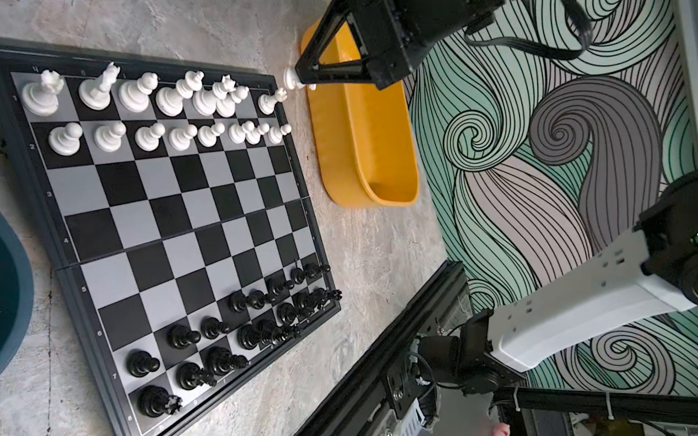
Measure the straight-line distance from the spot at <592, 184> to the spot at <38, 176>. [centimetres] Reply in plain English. Approximately 78.5 cm.
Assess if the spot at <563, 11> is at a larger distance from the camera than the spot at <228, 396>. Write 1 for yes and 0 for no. 1
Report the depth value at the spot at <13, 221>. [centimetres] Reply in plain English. Its depth is about 20.6 cm.
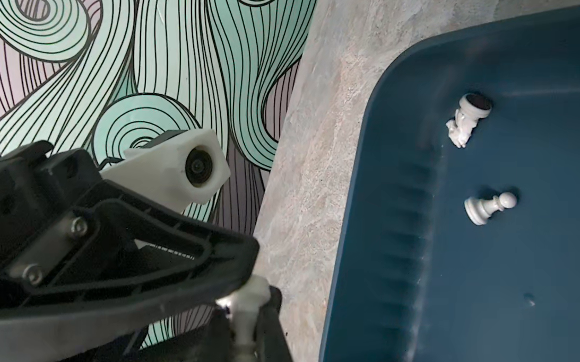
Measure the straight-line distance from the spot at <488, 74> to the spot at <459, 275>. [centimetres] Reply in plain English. Approximately 12.1 cm.
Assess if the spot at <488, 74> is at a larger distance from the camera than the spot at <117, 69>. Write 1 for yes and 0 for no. 0
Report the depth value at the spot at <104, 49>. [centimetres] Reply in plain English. Its depth is about 43.5 cm.
